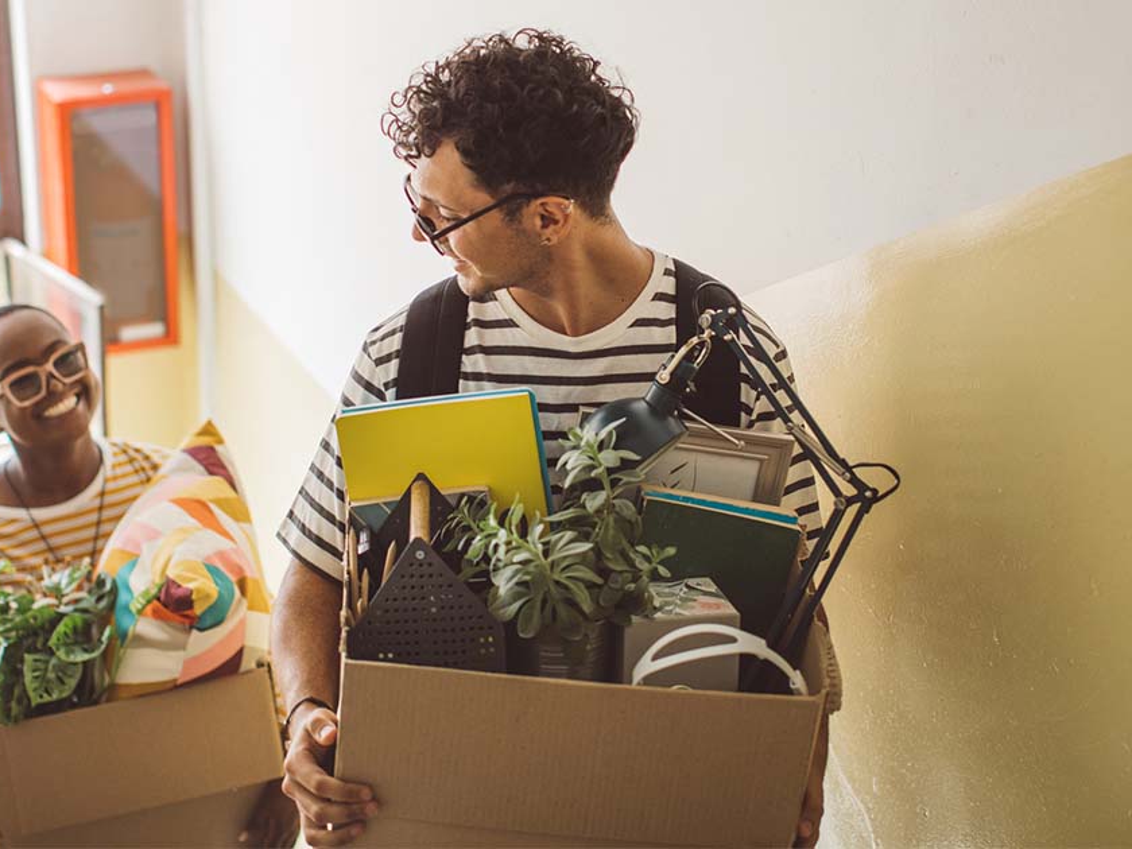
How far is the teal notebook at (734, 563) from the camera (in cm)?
134.8
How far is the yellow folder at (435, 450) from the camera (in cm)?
136.7
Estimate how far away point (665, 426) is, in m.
1.347
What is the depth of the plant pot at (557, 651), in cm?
123.7
